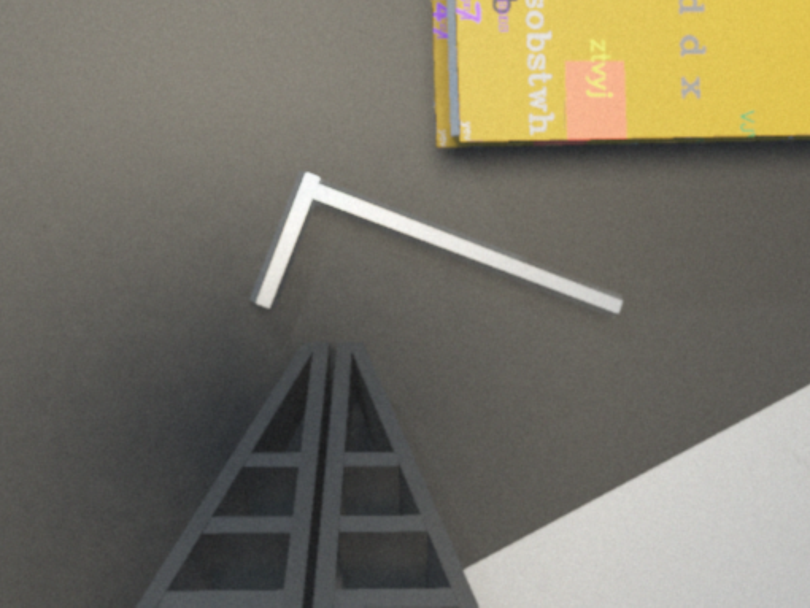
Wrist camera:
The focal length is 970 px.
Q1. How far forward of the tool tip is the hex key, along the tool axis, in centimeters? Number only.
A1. 1

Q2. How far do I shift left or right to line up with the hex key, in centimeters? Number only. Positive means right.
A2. 1

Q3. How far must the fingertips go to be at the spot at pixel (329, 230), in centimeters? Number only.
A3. 2

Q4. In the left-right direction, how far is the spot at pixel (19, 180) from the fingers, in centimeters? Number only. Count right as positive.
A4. -4

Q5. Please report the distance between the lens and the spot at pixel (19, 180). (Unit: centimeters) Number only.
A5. 13

